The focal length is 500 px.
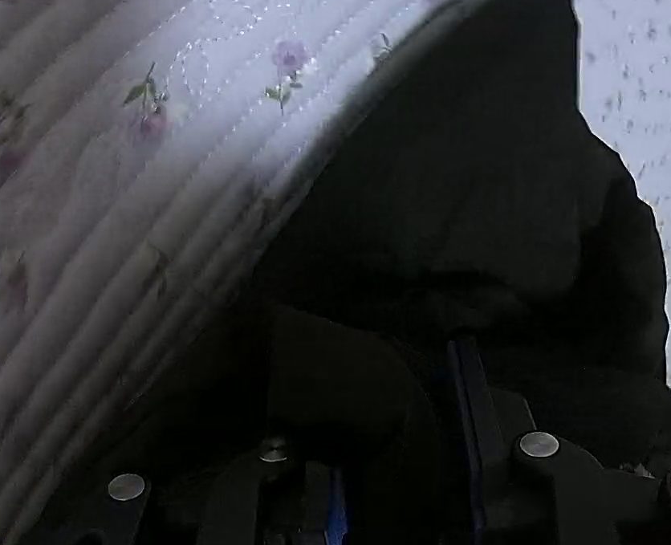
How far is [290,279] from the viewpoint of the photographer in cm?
14.3

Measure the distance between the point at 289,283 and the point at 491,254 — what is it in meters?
0.07

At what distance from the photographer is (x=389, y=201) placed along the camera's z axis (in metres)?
0.14

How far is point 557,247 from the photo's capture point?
0.16 meters

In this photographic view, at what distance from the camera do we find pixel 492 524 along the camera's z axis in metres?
0.07

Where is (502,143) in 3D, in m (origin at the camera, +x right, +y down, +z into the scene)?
(0.053, -0.042, 0.151)

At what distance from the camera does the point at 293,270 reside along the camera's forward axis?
143 millimetres

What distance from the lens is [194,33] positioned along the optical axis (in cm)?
11.0

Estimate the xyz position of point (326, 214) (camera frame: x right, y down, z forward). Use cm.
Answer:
(-0.3, -1.7, 14.3)

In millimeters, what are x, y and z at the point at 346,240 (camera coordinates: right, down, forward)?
(3, -9, 144)

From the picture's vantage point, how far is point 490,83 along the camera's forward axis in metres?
0.15

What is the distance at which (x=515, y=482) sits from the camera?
0.247 ft

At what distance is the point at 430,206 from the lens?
148mm
